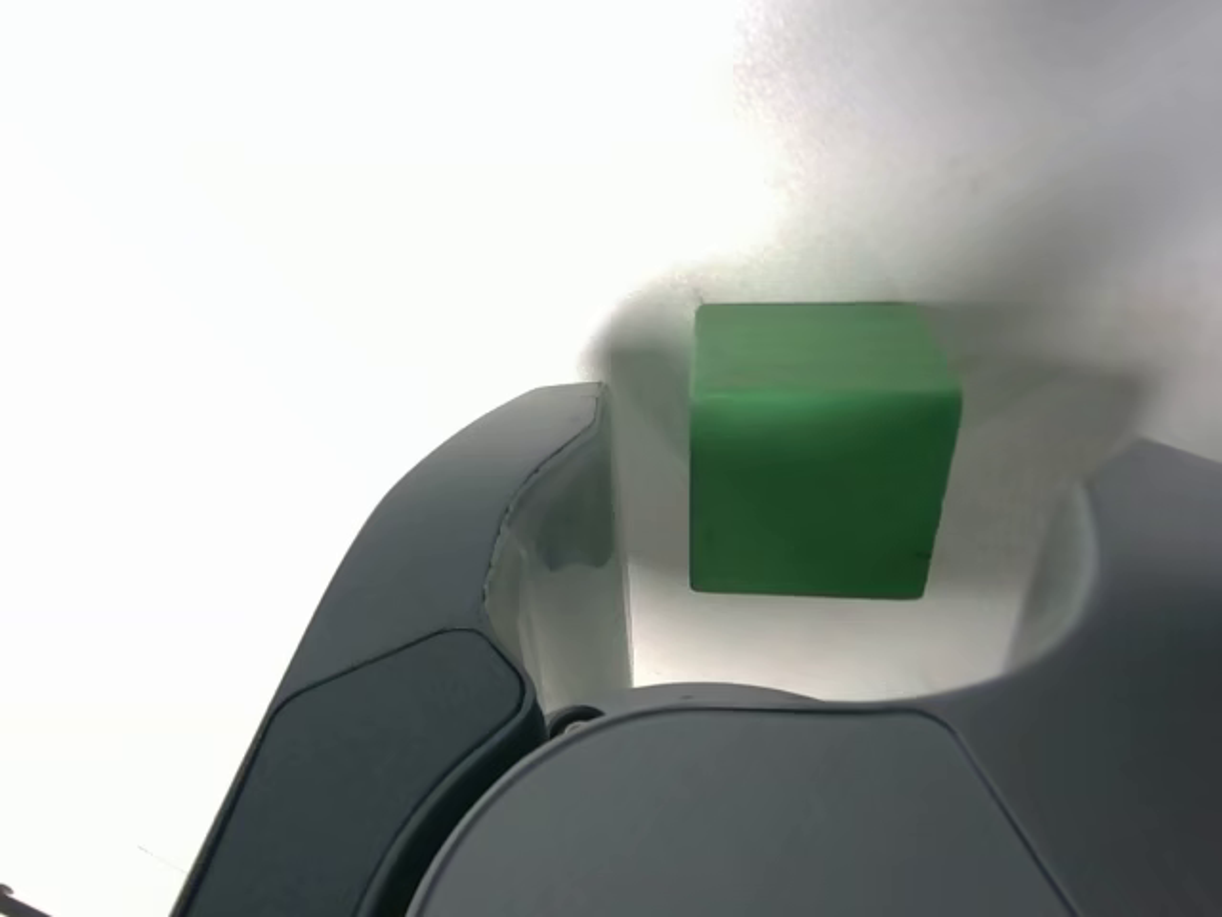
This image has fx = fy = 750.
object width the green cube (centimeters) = 3.7
